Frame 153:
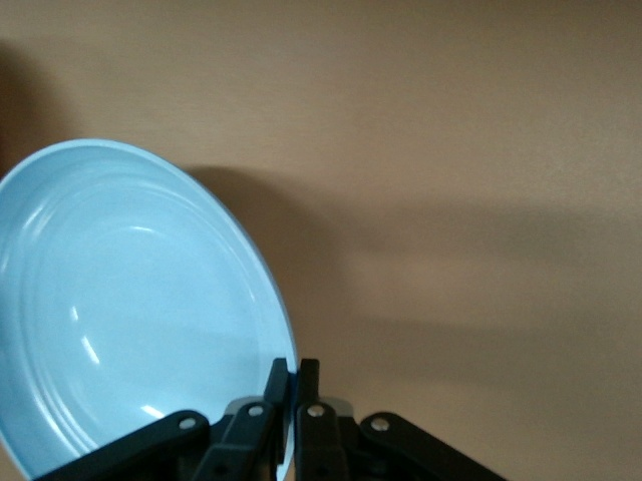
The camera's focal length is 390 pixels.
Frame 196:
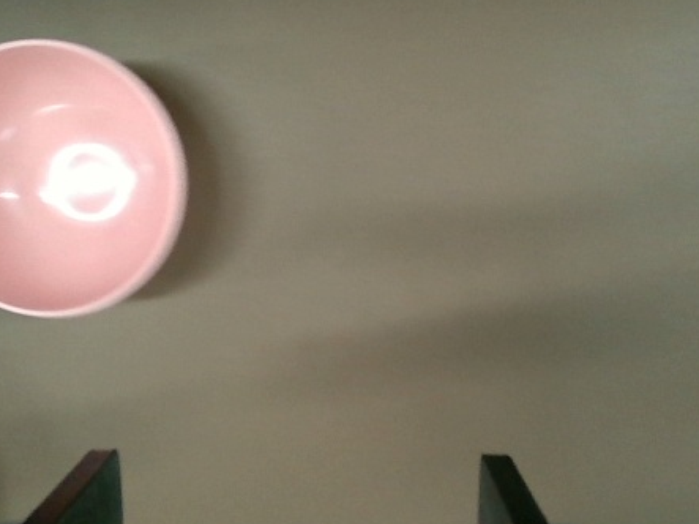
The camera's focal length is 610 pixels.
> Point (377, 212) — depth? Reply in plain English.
The camera sees point (377, 212) at a depth of 0.354 meters.
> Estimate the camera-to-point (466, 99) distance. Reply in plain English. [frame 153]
Seen from the camera, point (466, 99) lies at a depth of 0.210 meters.
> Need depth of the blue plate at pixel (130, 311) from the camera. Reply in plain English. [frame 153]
The blue plate at pixel (130, 311) lies at roughly 0.175 meters from the camera.
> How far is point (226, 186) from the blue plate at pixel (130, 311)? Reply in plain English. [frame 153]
The 3D distance between point (226, 186) and the blue plate at pixel (130, 311) comes to 0.088 meters.
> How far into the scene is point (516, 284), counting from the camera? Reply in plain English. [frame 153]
From where the picture was taken, point (516, 284) is about 0.225 meters away.
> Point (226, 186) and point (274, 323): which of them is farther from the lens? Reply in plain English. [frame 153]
Of point (226, 186) and point (274, 323), the one farther from the camera is point (226, 186).
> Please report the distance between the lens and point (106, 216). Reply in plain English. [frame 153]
The camera sees point (106, 216) at a depth of 0.166 meters.
